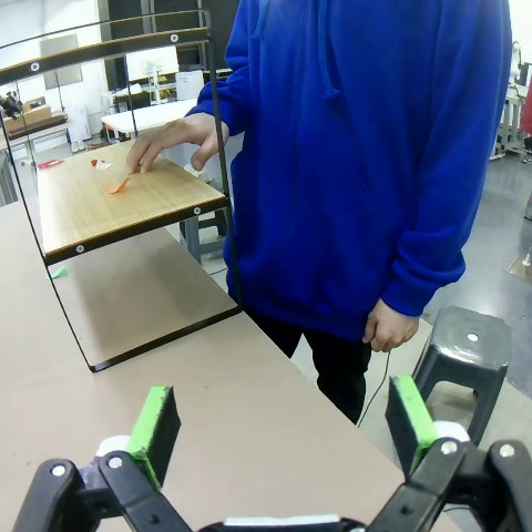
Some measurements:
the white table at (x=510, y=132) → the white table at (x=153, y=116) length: 424.7 cm.
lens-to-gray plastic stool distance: 103.2 cm.
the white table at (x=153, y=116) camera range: 186.2 cm.
